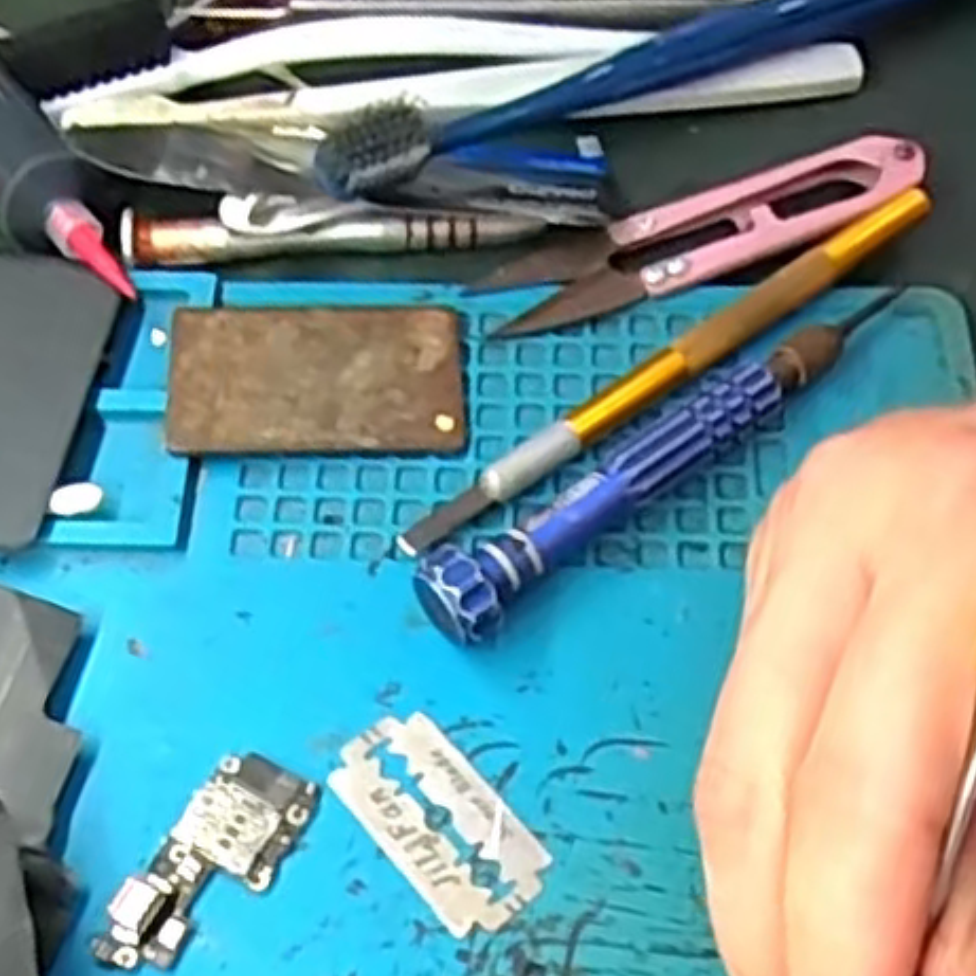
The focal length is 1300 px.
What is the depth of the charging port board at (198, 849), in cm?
22.6
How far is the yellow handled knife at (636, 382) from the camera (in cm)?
26.4
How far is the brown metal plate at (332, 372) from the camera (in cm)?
27.0
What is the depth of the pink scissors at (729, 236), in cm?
27.9
